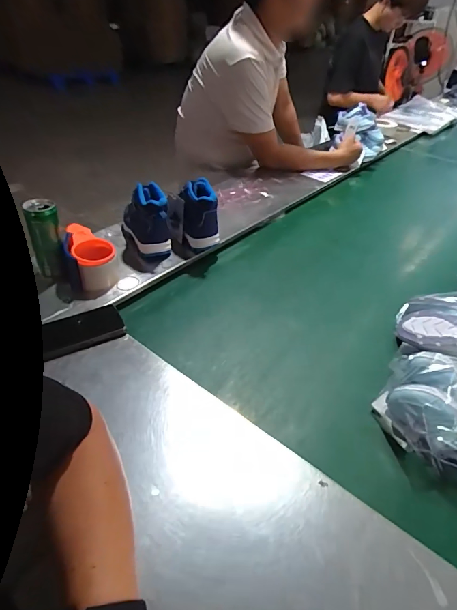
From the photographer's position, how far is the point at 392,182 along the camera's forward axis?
1518mm

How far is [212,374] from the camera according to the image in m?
0.634

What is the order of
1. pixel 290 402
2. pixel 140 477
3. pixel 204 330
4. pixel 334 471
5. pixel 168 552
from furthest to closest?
pixel 204 330
pixel 290 402
pixel 334 471
pixel 140 477
pixel 168 552

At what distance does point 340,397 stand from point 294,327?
17.7cm

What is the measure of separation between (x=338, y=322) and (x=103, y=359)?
0.461 metres

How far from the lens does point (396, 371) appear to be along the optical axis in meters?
0.643

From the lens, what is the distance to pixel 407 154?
1.725 metres

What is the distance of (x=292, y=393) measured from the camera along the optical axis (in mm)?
619

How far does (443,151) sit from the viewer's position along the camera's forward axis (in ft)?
5.934

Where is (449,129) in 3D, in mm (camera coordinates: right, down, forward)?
(1221, -965, 2100)

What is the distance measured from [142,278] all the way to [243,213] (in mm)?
403

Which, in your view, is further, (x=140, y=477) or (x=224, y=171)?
(x=224, y=171)

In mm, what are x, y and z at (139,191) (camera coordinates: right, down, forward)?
(-184, -235, 788)

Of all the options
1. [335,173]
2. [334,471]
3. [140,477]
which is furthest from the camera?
[335,173]

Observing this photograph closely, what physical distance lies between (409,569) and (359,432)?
0.618ft

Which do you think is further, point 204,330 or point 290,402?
point 204,330

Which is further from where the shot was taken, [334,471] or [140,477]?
[334,471]

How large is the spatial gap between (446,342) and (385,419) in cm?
18.9

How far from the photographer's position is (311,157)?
4.349 ft

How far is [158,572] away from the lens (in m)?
0.387

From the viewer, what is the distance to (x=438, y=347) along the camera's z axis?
65.2 centimetres

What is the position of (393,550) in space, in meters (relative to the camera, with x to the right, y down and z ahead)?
(0.183, 0.272, 0.422)

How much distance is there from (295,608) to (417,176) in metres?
1.652
